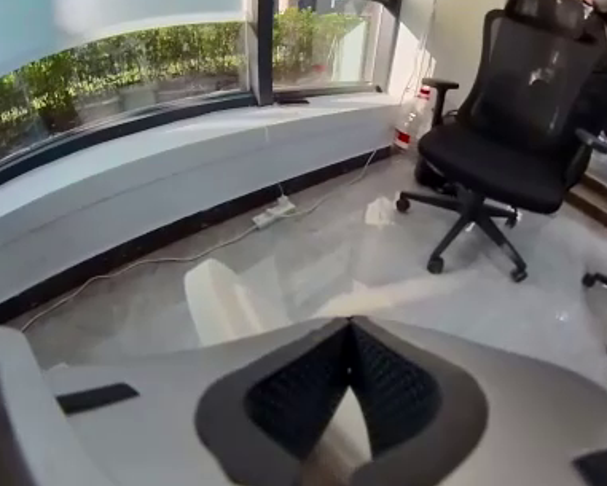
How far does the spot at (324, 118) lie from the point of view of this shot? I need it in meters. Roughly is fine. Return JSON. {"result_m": 0.98}
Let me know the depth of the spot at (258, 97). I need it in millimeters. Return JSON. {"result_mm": 997}
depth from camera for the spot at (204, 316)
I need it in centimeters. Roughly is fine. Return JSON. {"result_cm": 76}
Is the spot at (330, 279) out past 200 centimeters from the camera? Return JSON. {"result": false}
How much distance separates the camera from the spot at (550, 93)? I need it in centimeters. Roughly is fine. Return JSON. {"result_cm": 48}
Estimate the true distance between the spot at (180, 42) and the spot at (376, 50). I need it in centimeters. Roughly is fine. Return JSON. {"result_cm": 119}
